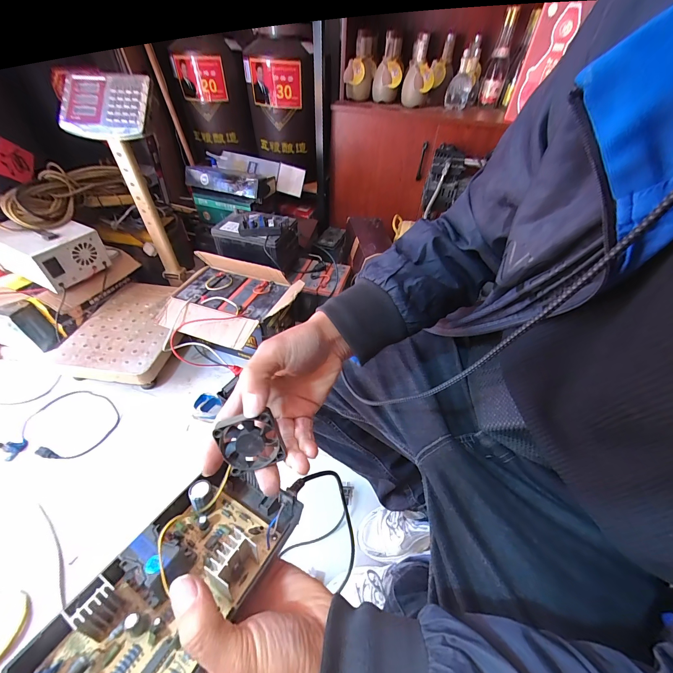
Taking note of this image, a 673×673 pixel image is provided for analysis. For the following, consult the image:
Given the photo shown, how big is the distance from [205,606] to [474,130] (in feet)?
4.16

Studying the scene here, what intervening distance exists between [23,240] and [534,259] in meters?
1.24

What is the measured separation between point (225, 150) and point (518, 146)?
4.198 feet

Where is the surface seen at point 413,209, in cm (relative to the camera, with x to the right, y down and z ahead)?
(30.5, -50.0, 121.1)

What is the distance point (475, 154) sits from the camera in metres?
0.98

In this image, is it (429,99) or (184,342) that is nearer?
(184,342)

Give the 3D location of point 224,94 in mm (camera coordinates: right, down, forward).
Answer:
(-385, -835, 1055)

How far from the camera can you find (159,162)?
1.16 m

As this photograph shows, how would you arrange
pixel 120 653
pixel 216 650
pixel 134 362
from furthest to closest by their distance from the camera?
pixel 134 362 > pixel 120 653 > pixel 216 650

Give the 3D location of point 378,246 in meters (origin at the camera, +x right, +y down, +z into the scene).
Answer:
(0.159, -0.339, 1.154)

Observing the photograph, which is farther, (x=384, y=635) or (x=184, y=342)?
(x=184, y=342)

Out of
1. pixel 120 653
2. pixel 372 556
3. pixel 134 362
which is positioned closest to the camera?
pixel 120 653

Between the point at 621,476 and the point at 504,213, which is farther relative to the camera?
the point at 504,213

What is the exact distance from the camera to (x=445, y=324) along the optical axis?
40.6 centimetres

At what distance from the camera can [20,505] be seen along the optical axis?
71.2cm

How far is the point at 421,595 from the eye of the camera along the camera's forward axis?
46.6 centimetres

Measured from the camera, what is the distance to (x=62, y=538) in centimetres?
67.3

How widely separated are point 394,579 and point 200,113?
4.900ft

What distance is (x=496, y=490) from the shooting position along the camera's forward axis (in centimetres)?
33.5

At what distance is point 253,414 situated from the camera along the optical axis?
251 millimetres

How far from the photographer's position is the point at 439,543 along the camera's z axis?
320 mm

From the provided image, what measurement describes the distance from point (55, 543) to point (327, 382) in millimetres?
804

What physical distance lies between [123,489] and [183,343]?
401 mm
